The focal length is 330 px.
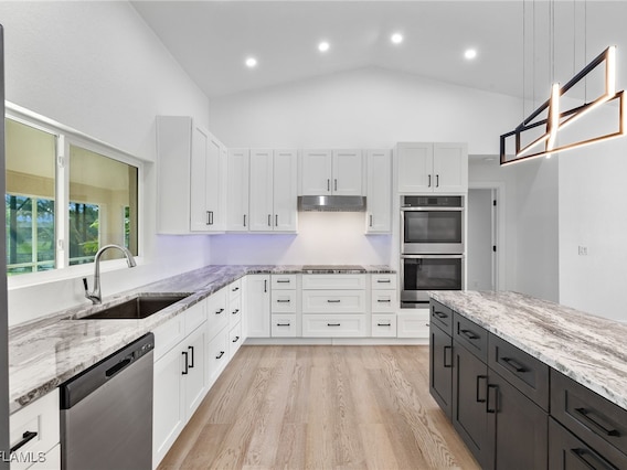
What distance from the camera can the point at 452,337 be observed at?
2163 millimetres

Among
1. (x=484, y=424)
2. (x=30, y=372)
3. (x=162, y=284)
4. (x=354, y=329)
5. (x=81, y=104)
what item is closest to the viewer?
(x=30, y=372)

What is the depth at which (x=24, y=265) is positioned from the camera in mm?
1838

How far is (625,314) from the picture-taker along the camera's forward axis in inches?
170

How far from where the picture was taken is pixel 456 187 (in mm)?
4026

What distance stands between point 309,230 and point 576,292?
12.0ft

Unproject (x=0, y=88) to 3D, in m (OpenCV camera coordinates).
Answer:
(-0.67, -0.31, 0.73)

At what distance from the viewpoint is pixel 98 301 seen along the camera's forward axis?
2.12 m

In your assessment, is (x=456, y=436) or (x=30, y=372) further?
(x=456, y=436)

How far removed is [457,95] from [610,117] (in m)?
1.96

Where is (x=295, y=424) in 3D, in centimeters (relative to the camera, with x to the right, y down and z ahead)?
(-13, 136, 239)

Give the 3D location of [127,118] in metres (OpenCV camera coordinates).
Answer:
(-1.43, -0.90, 2.60)

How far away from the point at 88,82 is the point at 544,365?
2918mm

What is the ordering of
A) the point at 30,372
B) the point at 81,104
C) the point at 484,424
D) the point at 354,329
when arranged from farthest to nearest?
the point at 354,329, the point at 81,104, the point at 484,424, the point at 30,372

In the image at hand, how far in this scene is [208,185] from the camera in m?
3.44

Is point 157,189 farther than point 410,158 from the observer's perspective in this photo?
No

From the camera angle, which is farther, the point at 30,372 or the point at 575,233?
the point at 575,233

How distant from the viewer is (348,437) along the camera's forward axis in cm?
223

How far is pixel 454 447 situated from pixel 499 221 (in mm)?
3998

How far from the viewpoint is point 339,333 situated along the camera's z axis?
404cm

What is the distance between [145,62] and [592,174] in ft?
17.7

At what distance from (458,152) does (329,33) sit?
80.3 inches

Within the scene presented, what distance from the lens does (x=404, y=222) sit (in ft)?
13.2
